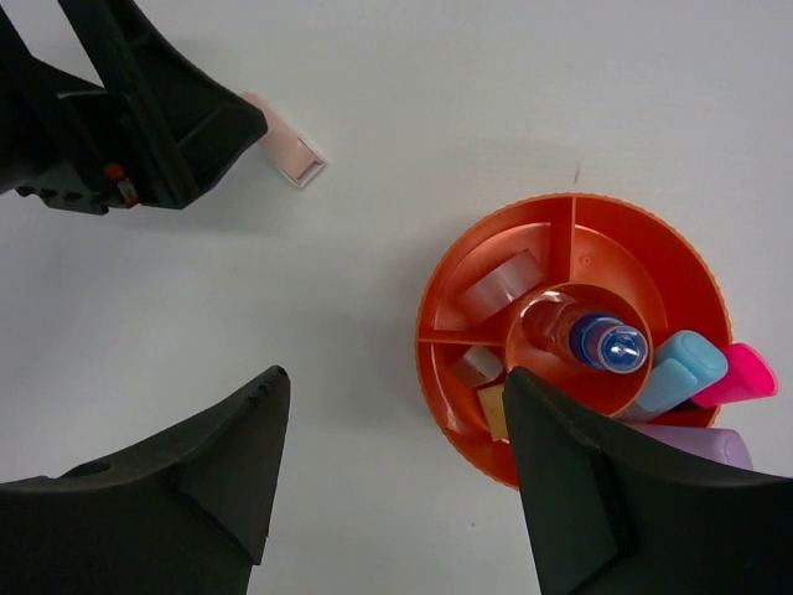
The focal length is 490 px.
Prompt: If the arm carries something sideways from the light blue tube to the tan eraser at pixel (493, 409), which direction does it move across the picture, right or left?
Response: left

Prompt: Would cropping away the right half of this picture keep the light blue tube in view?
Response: no

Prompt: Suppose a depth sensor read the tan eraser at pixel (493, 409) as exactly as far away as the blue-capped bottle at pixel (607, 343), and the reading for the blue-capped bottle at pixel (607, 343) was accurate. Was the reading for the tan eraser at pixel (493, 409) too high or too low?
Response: too low

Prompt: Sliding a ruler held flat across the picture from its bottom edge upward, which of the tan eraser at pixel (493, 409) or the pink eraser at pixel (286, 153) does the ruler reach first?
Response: the tan eraser

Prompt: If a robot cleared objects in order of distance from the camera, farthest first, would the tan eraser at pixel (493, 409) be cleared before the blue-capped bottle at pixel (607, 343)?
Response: yes

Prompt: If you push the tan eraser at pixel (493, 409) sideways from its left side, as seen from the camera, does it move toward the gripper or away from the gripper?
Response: away from the gripper

